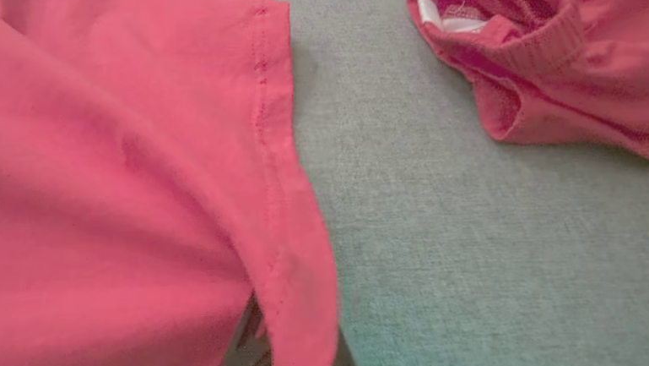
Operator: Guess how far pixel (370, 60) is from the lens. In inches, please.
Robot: It's about 9.0 inches away.
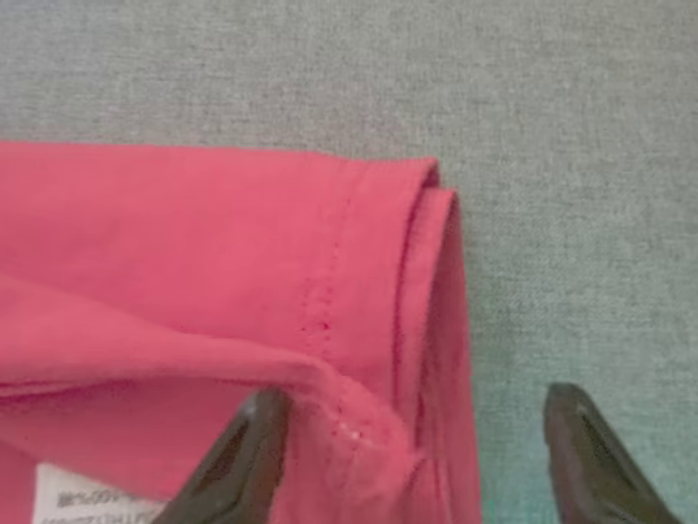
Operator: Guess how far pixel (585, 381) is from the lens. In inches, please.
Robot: It's about 5.2 inches away.
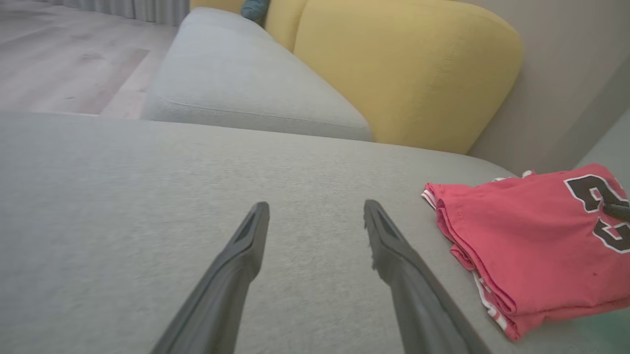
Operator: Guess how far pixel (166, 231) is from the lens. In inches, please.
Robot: It's about 6.9 inches away.
